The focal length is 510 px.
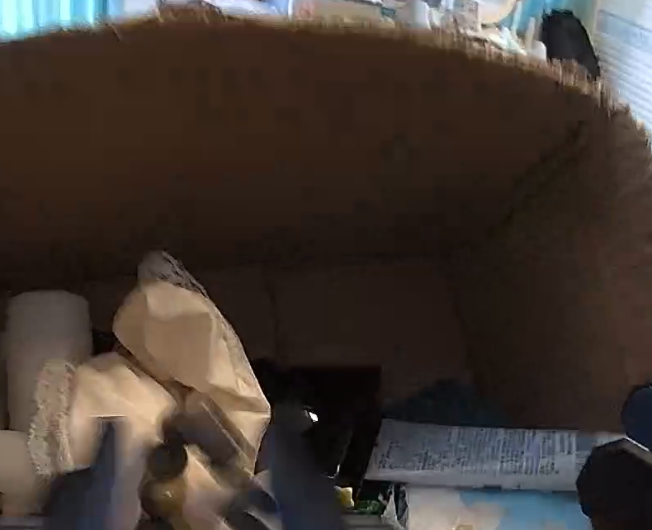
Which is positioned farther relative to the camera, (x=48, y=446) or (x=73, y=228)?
(x=73, y=228)

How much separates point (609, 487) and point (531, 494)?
69 millimetres

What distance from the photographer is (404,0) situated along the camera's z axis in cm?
196.1

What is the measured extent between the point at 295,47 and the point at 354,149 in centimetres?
5.3

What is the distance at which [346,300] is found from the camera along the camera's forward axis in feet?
0.820

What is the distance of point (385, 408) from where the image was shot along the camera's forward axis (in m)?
0.212

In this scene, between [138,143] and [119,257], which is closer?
[138,143]

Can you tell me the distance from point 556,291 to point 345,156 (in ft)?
0.330

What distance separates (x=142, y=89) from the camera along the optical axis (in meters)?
0.129

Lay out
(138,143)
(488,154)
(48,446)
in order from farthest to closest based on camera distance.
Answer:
(488,154) → (138,143) → (48,446)

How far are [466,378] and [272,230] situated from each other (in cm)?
12.0

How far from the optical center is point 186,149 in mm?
155

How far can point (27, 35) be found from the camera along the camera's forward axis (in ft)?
0.330

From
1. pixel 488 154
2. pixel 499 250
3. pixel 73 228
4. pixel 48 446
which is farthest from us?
pixel 499 250

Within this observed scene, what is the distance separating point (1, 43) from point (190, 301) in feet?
0.298

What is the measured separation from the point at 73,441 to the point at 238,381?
0.160ft

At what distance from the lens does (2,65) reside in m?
0.103

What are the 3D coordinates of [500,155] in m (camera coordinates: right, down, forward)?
(0.074, -0.045, 0.199)

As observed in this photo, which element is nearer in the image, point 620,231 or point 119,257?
point 620,231

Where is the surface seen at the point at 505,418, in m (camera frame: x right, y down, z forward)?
(0.086, 0.067, 0.218)

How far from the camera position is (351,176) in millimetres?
195

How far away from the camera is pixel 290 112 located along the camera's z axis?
15.5cm

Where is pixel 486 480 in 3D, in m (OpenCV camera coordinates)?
(0.058, 0.070, 0.157)
